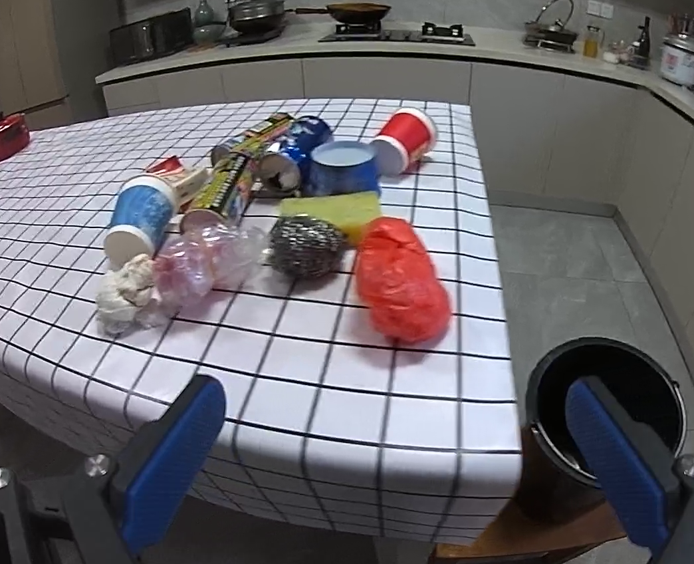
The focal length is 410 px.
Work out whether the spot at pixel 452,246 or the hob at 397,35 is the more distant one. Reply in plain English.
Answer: The hob at 397,35 sits farther back.
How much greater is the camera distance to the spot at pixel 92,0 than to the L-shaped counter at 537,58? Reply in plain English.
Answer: Something like 0.25 metres.
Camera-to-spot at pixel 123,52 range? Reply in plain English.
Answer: About 1.89 metres from the camera.
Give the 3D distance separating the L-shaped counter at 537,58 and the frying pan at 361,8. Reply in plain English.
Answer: Close to 0.87 metres.
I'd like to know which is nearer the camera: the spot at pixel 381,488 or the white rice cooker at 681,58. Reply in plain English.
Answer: The spot at pixel 381,488 sits closer.
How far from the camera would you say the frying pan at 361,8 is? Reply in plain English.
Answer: Approximately 1.64 metres.
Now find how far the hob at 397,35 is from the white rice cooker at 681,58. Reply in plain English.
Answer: My estimate is 1.43 metres.
